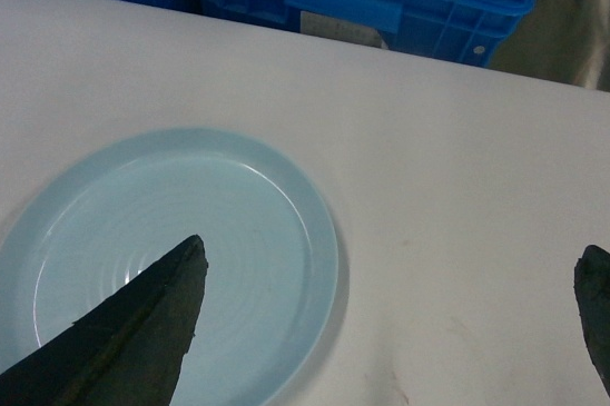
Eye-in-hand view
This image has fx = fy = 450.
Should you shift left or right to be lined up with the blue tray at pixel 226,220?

left

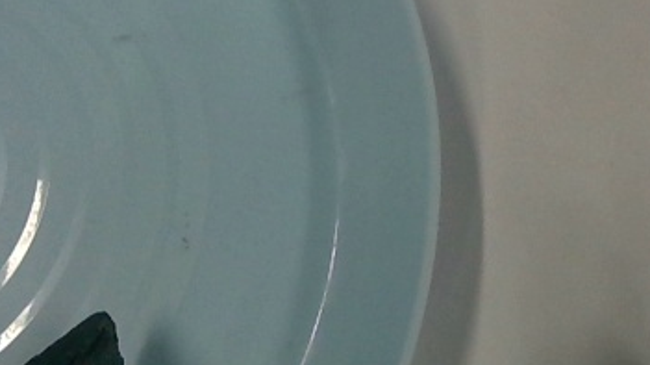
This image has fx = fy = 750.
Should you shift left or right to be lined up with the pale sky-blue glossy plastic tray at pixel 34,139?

left

